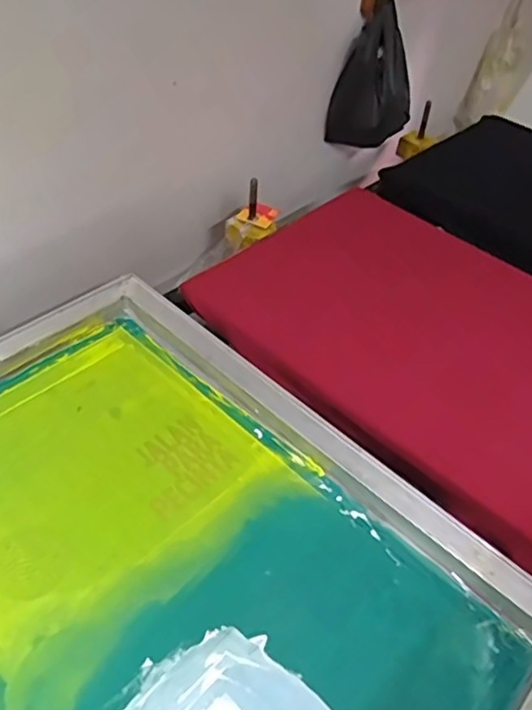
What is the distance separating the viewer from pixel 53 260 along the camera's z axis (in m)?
1.042

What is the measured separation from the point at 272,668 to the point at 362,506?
18.0cm

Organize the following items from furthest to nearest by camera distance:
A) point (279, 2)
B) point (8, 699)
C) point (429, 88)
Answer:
1. point (429, 88)
2. point (279, 2)
3. point (8, 699)

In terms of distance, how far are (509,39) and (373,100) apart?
0.542 m

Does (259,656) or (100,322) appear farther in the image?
(100,322)

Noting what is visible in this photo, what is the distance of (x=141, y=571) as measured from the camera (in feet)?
1.831

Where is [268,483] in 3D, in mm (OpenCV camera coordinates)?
(3, 134, 642)

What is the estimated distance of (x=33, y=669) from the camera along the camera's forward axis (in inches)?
19.73

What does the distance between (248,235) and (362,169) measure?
506 mm

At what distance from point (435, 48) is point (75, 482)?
127.8cm

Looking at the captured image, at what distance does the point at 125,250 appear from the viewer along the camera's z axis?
3.619 feet

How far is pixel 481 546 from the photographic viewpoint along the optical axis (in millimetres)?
578

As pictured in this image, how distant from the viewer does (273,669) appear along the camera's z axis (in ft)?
1.684

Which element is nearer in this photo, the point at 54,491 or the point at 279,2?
the point at 54,491

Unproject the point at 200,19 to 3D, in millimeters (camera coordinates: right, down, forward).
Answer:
(-101, -512, 944)

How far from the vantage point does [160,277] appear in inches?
44.93

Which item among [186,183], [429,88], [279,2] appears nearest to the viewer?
[279,2]

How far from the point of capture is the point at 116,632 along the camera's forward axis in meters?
0.522

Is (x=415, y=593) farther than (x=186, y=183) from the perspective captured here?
No

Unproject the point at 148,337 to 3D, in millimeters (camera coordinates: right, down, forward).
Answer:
(-147, -22, 777)

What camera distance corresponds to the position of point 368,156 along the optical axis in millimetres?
1339

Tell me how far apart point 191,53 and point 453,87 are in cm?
76.6

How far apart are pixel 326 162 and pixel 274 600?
2.991 feet
